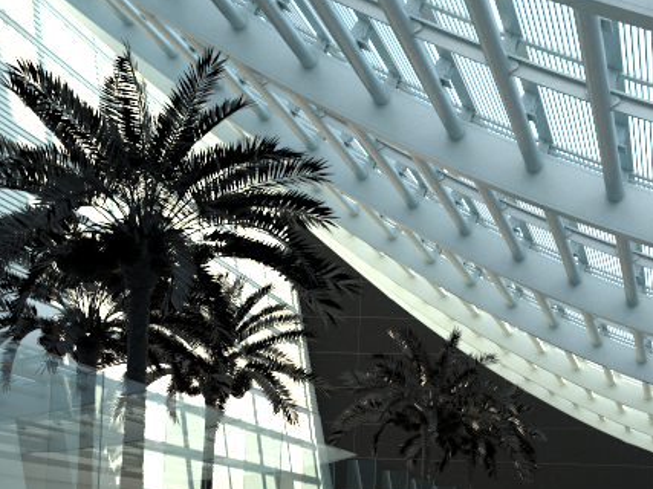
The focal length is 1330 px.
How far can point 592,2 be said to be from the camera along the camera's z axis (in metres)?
8.77

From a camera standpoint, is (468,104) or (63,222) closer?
(468,104)

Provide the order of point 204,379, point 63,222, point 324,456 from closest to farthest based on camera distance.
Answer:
1. point 63,222
2. point 324,456
3. point 204,379

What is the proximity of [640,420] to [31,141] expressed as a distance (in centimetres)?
1861

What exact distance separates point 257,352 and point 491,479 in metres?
17.2

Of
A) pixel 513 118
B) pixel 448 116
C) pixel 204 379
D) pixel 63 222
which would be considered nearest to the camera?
pixel 513 118

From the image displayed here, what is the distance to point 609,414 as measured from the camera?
124ft

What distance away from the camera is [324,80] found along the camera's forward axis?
15796 millimetres

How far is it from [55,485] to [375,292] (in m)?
36.1

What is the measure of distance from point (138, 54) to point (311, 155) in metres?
3.45

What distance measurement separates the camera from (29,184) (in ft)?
55.7

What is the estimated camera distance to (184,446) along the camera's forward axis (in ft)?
47.6

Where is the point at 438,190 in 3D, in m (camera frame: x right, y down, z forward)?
(1.55, -0.73, 18.84)

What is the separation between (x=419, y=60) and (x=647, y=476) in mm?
33382

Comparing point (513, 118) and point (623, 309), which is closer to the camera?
point (513, 118)

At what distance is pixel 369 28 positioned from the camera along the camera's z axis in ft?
47.1

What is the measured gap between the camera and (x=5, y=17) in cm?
2935

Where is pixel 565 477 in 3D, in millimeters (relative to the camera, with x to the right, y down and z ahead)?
(8035, 7765, 44204)

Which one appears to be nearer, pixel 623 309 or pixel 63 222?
pixel 63 222

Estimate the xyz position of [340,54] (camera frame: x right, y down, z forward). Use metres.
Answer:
(0.19, -2.13, 16.17)

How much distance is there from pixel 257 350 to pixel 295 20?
13974 mm

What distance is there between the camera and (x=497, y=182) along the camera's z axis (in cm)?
1501

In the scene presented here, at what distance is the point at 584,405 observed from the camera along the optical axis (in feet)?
125
